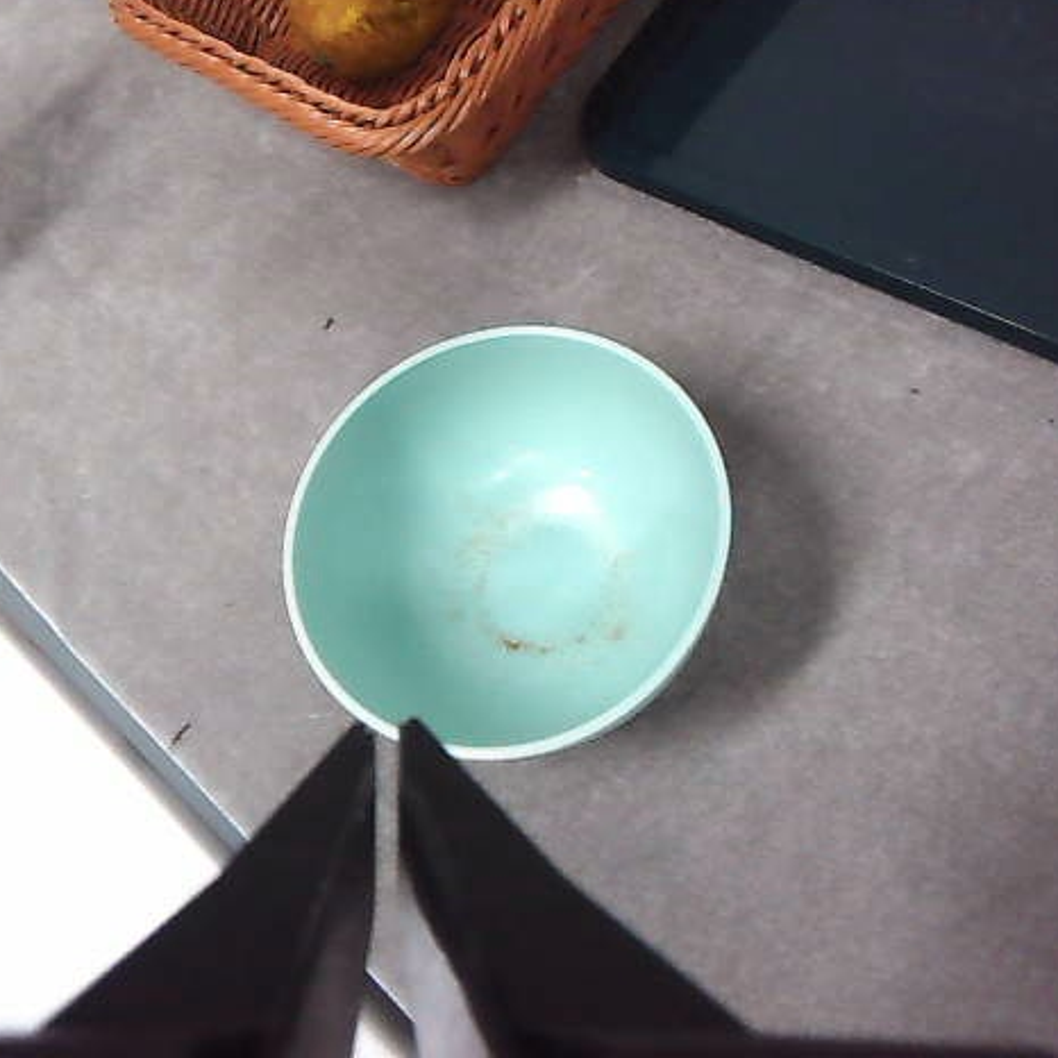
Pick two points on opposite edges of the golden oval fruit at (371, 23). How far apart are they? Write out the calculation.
Actual size ≈ 5.9 cm
Opposite edges: (289, 23), (446, 23)
Size in pixels = 446 - 289 = 157 px
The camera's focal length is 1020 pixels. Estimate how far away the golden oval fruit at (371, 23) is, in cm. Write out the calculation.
Depth = focal length × actual size / size in pixels = 1020 × 5.9 / 157 = 38.3 cm
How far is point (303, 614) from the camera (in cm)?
27.9
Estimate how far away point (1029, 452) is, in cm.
27.6
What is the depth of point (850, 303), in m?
0.310
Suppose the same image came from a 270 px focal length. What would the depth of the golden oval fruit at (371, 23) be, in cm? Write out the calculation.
Depth = focal length × actual size / size in pixels = 270 × 5.9 / 157 = 10.1 cm
